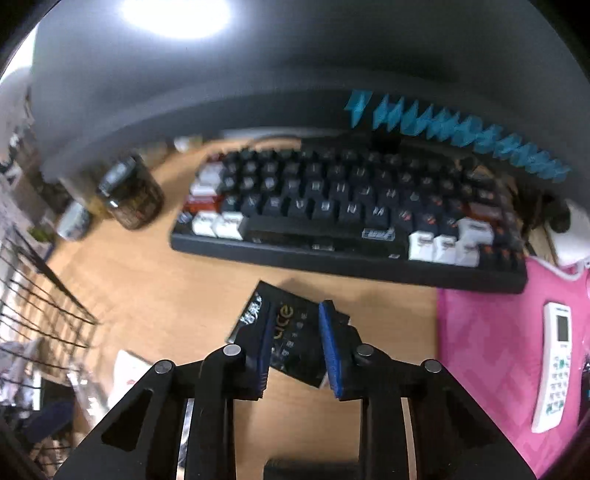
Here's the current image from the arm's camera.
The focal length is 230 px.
The direct distance between the point at (361, 192) and the black packet seen at (295, 332) works out to 0.101 m.
Relative to the camera, the black packet seen at (295, 332) sits at a depth of 0.120 m.
The z-distance from the camera to the point at (468, 301) is 0.129 m.
